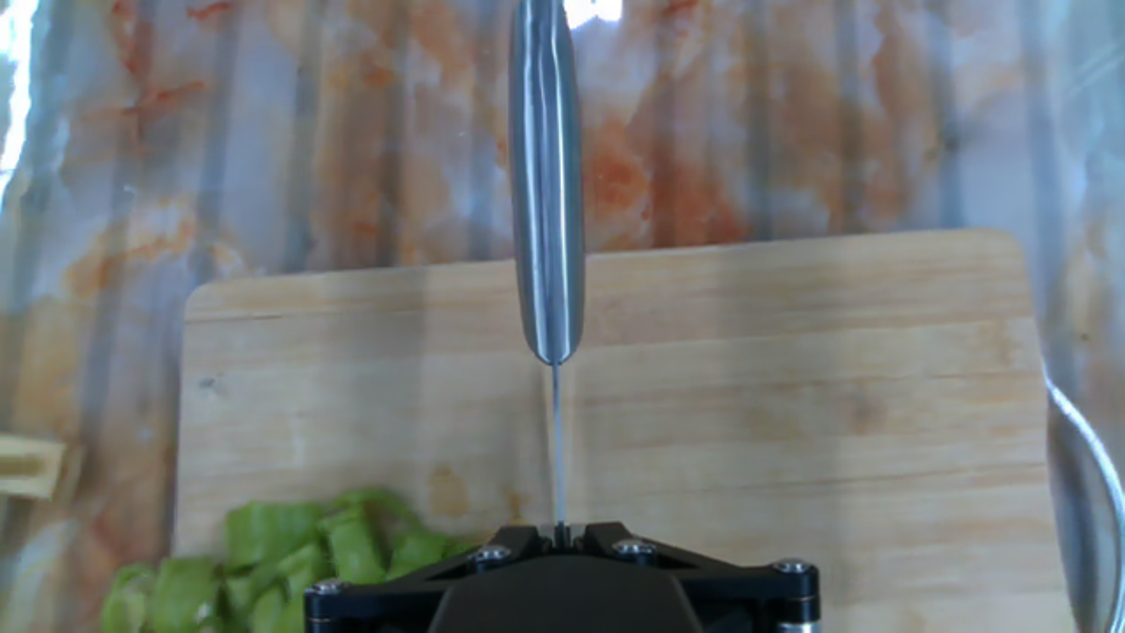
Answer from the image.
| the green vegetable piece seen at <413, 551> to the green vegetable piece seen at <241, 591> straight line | 65 millimetres |
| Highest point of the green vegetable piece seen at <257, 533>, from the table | 36 millimetres |
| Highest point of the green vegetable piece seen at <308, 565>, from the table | 34 millimetres |
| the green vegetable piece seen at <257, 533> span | 32 millimetres |
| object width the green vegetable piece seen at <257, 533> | 20 millimetres |
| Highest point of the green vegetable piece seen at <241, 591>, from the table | 32 millimetres |
